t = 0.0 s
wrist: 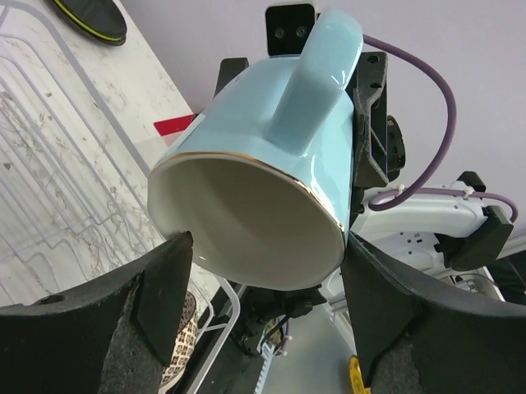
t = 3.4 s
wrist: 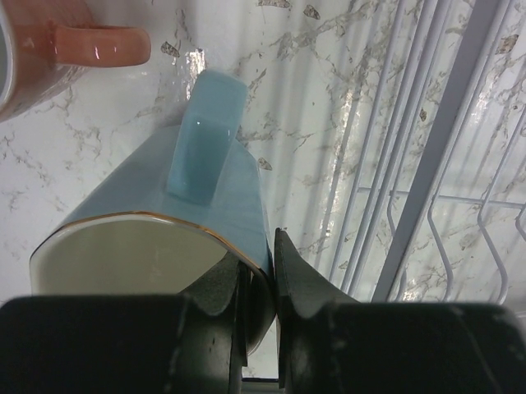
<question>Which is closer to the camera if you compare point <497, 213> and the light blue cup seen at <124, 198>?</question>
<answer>The light blue cup seen at <124, 198></answer>
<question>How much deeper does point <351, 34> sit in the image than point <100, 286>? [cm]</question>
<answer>4.7 centimetres</answer>
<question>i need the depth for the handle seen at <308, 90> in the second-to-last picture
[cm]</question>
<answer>9.3 centimetres</answer>
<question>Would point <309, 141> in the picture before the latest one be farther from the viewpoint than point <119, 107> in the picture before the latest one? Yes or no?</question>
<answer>No</answer>
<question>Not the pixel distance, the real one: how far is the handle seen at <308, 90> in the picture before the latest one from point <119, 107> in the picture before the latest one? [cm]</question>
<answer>54.2 centimetres</answer>
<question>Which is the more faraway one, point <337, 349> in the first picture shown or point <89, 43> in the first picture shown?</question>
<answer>Point <337, 349> in the first picture shown</answer>
